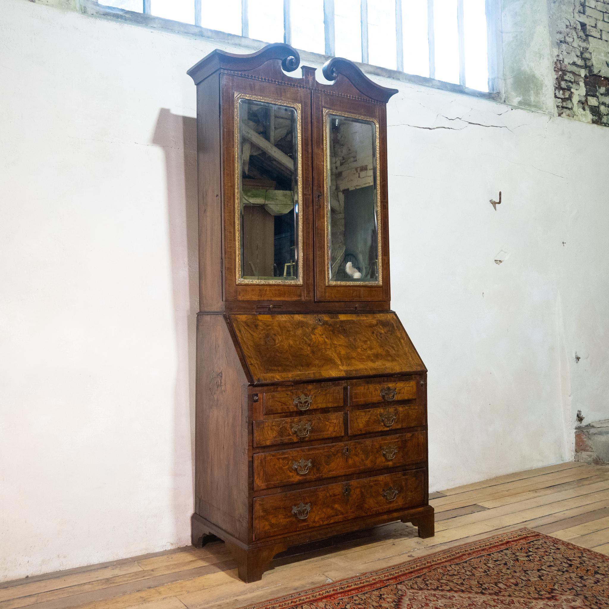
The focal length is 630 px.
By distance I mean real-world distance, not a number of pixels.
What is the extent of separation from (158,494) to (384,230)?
5.68 ft

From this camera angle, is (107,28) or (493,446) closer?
(107,28)

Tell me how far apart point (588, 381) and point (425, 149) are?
7.32 feet

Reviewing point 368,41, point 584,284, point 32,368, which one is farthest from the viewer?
point 584,284

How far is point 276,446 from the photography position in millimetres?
2645

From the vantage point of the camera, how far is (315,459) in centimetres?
273

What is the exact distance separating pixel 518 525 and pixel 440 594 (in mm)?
1011

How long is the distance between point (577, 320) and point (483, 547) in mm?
2380

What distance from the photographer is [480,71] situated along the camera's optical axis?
459 centimetres

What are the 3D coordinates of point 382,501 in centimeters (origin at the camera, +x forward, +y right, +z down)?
(294, 37, 93)

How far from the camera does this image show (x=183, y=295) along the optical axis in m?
3.12

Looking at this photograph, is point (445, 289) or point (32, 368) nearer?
point (32, 368)

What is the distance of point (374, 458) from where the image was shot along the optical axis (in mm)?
2902

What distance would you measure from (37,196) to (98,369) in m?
0.82

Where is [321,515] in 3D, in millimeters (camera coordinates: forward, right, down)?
(2744, 72, 925)

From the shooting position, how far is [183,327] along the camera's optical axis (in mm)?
3111

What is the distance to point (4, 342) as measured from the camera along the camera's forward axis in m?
2.68

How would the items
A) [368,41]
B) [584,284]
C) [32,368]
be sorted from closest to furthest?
1. [32,368]
2. [368,41]
3. [584,284]

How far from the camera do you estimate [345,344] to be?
116 inches

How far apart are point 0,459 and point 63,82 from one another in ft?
5.54

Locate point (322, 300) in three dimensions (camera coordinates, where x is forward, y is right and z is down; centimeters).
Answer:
(302, 9, -2)

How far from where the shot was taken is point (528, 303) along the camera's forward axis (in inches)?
177
